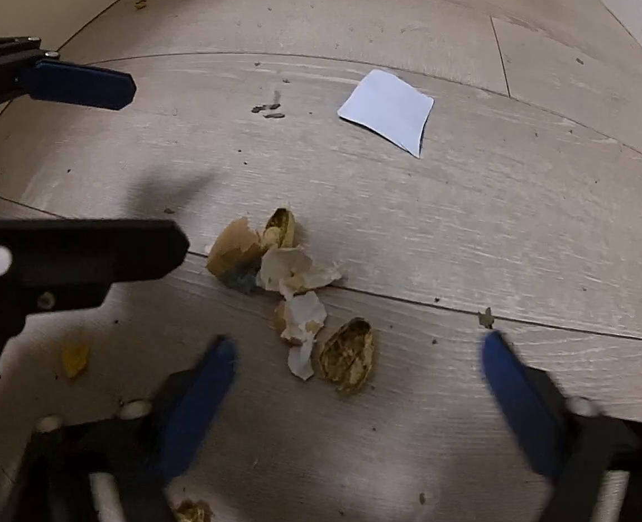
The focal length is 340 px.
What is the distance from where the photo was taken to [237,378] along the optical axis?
0.420 ft

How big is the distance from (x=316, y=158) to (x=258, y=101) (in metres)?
0.063

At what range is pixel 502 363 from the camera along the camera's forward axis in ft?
0.300

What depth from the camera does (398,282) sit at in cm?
14.3

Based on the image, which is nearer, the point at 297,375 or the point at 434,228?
the point at 297,375

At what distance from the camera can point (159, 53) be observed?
235 millimetres

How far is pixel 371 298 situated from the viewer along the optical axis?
0.460ft

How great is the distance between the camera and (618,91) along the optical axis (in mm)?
213

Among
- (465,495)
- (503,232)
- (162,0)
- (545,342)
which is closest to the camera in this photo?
(465,495)

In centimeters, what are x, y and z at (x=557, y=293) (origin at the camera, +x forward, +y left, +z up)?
(13.6, -11.3, -1.7)

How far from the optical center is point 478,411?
11.7cm

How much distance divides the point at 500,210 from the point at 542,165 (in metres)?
0.053

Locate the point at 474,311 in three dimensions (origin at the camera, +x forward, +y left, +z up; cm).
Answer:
(13.5, -6.5, -2.2)

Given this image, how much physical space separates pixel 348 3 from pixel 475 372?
32.2cm

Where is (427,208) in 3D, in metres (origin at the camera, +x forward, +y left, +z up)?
(0.158, -0.051, 0.025)

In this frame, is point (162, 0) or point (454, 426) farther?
point (162, 0)

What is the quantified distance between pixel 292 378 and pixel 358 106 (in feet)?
0.499

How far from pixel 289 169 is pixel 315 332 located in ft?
0.278

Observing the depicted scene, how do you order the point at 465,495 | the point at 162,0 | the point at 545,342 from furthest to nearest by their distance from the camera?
the point at 162,0
the point at 545,342
the point at 465,495

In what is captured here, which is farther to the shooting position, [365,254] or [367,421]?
[365,254]

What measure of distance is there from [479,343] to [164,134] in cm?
20.7

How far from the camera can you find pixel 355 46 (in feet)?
0.725

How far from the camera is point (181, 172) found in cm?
17.4
